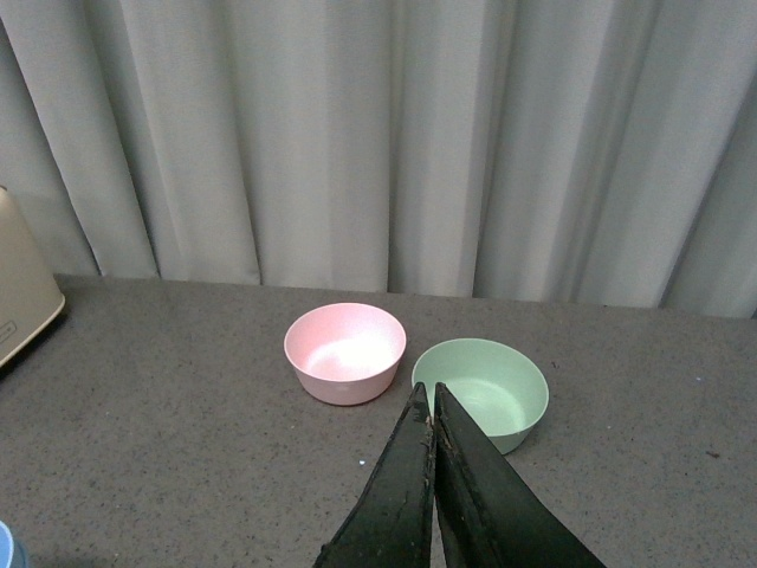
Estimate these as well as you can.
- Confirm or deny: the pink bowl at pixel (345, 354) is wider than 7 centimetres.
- yes
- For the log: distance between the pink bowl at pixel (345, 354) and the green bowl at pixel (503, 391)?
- 16.7 centimetres
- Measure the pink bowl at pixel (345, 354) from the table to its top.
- 4.6 centimetres
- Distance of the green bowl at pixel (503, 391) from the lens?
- 45.4 centimetres
